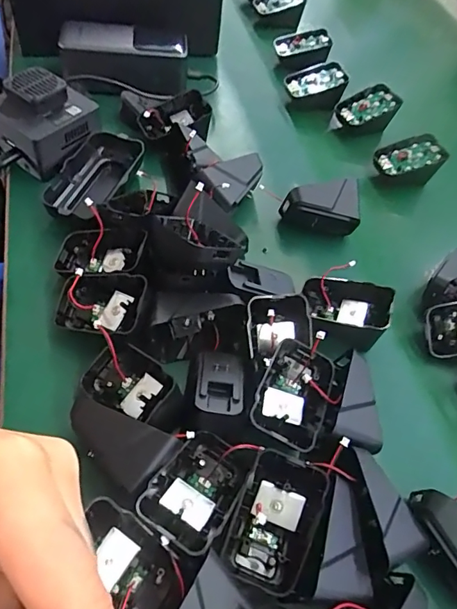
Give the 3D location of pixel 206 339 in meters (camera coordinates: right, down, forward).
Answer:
(-0.017, 0.026, 0.348)

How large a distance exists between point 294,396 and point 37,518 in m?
0.211

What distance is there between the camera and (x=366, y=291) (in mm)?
361

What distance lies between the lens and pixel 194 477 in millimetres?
279

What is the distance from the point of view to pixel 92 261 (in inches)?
14.24

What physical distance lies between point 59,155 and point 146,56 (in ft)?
0.525

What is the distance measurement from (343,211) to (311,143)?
0.177m

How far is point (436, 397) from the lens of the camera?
14.69 inches

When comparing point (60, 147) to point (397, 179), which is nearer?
point (60, 147)

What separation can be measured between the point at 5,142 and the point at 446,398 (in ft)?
1.439

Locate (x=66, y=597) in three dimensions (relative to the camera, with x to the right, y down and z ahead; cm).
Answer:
(-4.1, 7.4, 11.3)

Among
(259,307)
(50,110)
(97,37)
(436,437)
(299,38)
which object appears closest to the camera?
(259,307)

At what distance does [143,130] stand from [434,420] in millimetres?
383

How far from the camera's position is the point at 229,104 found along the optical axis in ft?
2.014

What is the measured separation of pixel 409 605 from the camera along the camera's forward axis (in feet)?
0.738

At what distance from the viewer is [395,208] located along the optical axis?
0.502 m

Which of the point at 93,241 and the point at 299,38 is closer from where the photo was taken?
the point at 93,241

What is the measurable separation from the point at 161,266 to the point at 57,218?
10.8 cm

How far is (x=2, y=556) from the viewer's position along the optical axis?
0.114 m

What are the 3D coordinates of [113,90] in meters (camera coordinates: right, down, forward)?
(-0.118, -0.217, 0.481)

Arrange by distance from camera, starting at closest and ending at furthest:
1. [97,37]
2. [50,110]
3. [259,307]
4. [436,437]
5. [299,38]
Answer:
[259,307]
[436,437]
[50,110]
[97,37]
[299,38]

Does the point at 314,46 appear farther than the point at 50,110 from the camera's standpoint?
Yes

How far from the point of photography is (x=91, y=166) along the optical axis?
0.434m
